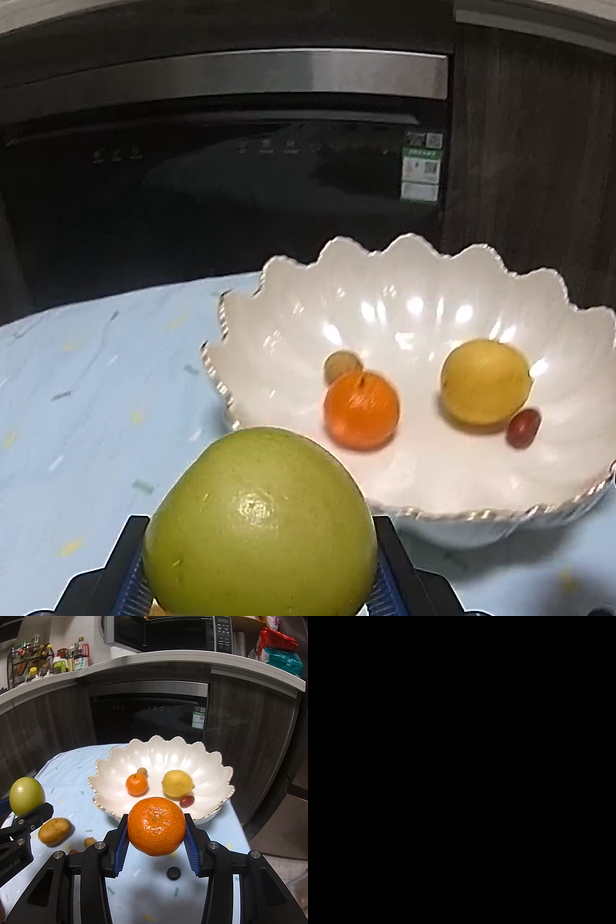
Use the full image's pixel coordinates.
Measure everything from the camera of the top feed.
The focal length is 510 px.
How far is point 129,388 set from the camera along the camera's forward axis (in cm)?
36.0

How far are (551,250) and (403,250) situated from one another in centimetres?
26.9

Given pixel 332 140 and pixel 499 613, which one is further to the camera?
pixel 332 140

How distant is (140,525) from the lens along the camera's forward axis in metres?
0.100

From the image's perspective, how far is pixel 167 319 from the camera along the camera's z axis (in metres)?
0.438

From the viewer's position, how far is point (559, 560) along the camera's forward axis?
23.3cm

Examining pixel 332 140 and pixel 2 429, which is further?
pixel 332 140

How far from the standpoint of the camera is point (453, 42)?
1.574 ft

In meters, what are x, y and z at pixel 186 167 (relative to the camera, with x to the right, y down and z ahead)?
(-0.141, -0.171, 0.590)

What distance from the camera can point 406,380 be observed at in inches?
14.23

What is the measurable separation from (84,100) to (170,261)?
24.3cm

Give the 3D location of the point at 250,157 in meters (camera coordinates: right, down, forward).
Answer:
(-0.064, -0.176, 0.577)

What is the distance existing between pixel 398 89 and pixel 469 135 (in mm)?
92

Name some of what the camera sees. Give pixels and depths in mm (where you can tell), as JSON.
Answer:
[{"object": "small mandarin", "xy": [362, 411], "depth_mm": 291}, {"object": "yellow lemon", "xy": [485, 383], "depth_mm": 293}, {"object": "small brownish fruit", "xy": [342, 365]}, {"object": "dishwasher", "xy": [222, 198], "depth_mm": 606}, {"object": "white scalloped bowl", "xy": [298, 323], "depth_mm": 377}, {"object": "green apple", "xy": [260, 545], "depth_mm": 78}]

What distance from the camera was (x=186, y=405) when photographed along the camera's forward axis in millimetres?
345

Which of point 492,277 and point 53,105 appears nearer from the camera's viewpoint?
point 492,277

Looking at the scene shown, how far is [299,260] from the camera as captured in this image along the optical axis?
0.638 metres

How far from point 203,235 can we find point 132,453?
0.380 meters
